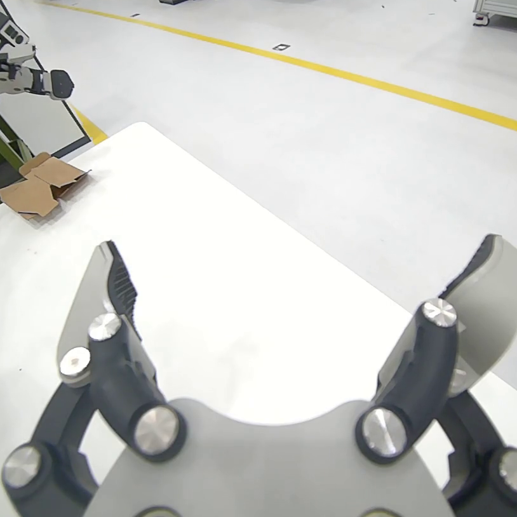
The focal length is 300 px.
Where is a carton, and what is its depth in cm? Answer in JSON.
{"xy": [47, 178], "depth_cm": 60.5}
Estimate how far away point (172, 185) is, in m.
0.591
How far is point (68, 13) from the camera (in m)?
3.447
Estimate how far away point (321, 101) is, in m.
1.890
